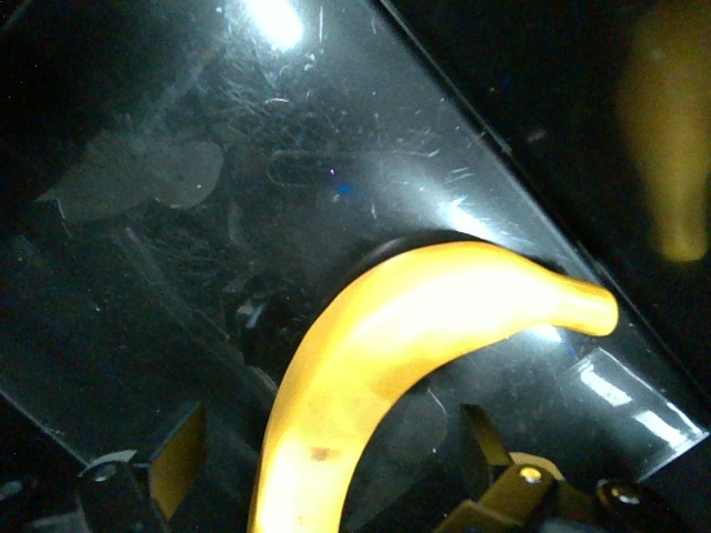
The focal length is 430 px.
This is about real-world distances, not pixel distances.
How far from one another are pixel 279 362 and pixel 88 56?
0.13 meters

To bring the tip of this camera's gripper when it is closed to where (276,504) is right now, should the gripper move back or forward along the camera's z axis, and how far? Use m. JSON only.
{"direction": "back", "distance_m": 0.021}

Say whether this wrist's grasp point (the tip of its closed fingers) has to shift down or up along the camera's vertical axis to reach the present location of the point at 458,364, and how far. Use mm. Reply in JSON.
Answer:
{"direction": "up", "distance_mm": 24}

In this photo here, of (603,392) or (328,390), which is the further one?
(603,392)

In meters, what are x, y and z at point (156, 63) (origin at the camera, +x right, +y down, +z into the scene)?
(-0.072, -0.074, 0.152)

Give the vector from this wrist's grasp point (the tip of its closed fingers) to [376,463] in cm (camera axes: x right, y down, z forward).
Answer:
(1.8, 2.1, 2.1)

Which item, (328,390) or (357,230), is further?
(357,230)

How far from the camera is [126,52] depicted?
15.1cm

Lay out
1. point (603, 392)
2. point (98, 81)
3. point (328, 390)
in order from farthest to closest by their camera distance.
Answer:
point (603, 392), point (98, 81), point (328, 390)

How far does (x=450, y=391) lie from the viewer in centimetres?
17.8

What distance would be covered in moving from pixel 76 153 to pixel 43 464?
0.14 meters

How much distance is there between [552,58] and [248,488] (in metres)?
0.21

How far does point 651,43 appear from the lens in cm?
13.0

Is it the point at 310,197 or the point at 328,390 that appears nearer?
the point at 328,390

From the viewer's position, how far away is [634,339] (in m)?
0.17

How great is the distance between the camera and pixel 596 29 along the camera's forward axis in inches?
5.36

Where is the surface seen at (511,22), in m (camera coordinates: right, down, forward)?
(0.051, -0.082, 0.142)

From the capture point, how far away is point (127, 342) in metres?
0.17

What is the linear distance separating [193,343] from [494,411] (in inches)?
5.02

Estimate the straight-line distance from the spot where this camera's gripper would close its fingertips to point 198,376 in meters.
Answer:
0.06

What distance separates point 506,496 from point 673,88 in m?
0.13

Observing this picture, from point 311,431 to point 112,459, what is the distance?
3.54 inches

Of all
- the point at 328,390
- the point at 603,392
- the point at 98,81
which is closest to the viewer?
the point at 328,390

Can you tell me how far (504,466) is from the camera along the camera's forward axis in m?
0.12

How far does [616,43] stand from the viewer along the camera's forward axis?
0.441 ft

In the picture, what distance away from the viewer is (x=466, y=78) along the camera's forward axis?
0.492 feet

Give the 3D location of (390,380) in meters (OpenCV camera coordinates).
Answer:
(0.010, 0.034, 0.134)
